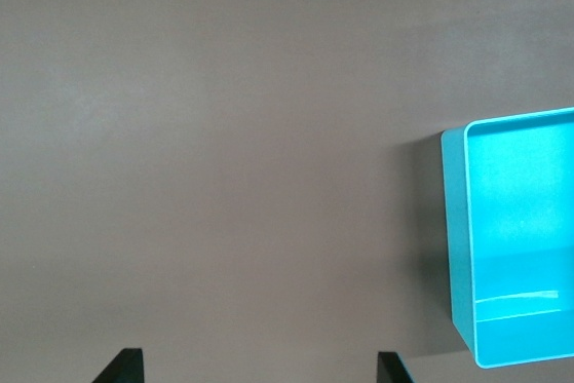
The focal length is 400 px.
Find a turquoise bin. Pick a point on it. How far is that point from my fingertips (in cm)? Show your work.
Where the fingertips would meet: pixel (263, 358), depth ≈ 16.4 cm
Turquoise bin: pixel (530, 179), depth ≈ 57.0 cm
Forward = object depth - fingertip depth = 57.0 - 16.4 = 40.6 cm
Right of the fingertips ≈ 35.8 cm
Down from the fingertips ≈ -11.0 cm
Total distance = √(forward² + right² + down²) = √(40.6² + 35.8² + (-11.0)²) = 55.2 cm
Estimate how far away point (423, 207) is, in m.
0.577
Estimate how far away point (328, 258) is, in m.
0.592
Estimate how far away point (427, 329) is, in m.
0.616
